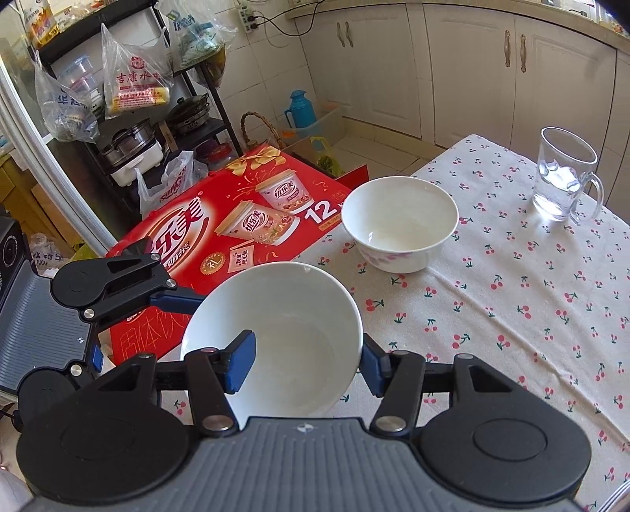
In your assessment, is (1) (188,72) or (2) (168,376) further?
(1) (188,72)

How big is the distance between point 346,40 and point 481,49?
70.8cm

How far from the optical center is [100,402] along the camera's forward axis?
0.053 m

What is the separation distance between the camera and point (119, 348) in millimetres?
338

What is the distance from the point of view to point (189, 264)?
0.410 m

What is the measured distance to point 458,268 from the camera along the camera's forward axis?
0.265 meters

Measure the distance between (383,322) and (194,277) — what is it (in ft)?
0.867

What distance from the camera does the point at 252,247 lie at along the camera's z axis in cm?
39.5

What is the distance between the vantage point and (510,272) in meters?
0.244

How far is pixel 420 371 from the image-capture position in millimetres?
84

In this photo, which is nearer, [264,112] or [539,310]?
[539,310]

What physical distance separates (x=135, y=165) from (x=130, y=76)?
35.0 cm

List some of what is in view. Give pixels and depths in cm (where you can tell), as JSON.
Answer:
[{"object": "cluttered shelf rack", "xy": [88, 28]}, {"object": "bowl", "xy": [275, 339], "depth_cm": 16.9}, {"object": "glass mug", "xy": [563, 177]}, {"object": "red gift box", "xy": [236, 224], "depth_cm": 43.7}]

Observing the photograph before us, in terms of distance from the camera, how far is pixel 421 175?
1.191 ft

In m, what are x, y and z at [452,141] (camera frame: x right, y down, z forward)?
(0.647, -0.570, 1.091)

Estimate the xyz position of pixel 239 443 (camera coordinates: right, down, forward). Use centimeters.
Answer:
(-1.3, 3.4, 4.9)

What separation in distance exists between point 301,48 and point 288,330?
5.842ft
